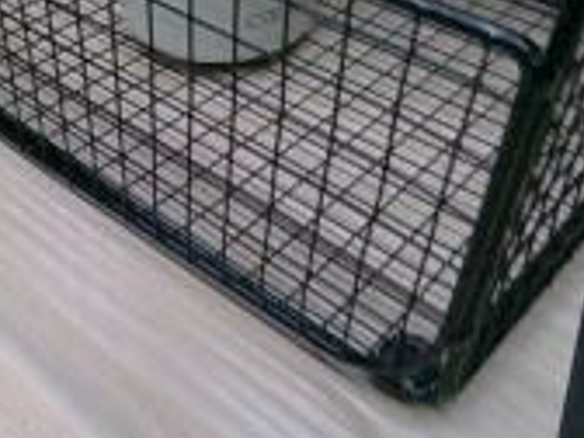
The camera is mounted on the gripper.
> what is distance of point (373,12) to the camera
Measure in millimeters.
327 mm
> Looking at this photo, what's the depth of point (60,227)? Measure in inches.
9.1 in
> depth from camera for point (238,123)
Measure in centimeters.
26.8 cm
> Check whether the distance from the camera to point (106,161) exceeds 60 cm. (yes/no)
no
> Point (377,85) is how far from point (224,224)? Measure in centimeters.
9.3 cm
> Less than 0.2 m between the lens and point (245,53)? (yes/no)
no
